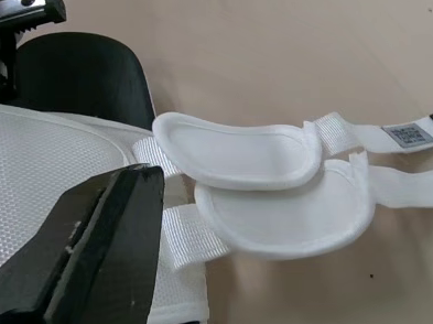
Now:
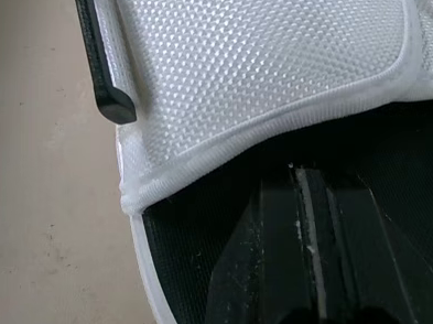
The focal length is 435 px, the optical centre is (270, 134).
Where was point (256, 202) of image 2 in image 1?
on the gripper
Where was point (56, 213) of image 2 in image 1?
out of view
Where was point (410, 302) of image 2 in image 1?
on the gripper
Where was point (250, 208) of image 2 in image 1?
on the gripper
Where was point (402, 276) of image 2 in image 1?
on the gripper
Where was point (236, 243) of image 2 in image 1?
on the gripper
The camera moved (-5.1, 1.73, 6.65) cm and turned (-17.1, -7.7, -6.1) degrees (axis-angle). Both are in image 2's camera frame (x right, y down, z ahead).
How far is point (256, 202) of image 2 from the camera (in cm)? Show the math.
In image 1: it moves with the camera, so can't triangulate
Estimated depth: about 8.0 cm
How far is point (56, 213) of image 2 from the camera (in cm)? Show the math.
In image 1: out of view, so can't triangulate
Estimated depth: about 10.9 cm
